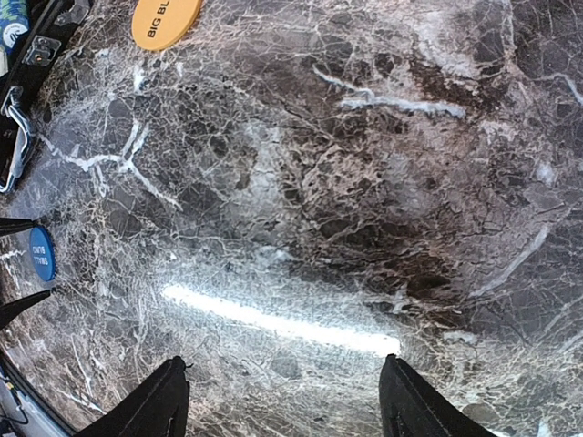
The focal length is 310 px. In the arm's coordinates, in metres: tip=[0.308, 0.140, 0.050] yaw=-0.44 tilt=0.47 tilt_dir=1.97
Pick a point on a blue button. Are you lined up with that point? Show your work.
Blue button: pixel (41, 245)
Where the gripper would land: (317, 326)
Offset right in the image ≈ -0.235 m
Offset up in the image ≈ 0.014 m
Image right, in the arm's axes = (cos(yaw), sin(yaw)) = (cos(-0.44), sin(-0.44)) = (0.905, -0.426)
Image up, in the arm's axes = (-sin(yaw), cos(yaw)) = (0.426, 0.905)
Move = offset right · image right + offset up · image up = -0.235 · (0.905, -0.426) + 0.014 · (0.426, 0.905) = (-0.207, 0.113) m
New position = tip + move = (0.308, 0.140) + (-0.207, 0.113) = (0.101, 0.253) m
Distance to move = √((-0.207)² + 0.113²) = 0.236 m
Lined up (within 0.02 m)? 0.236 ≥ 0.02, so no
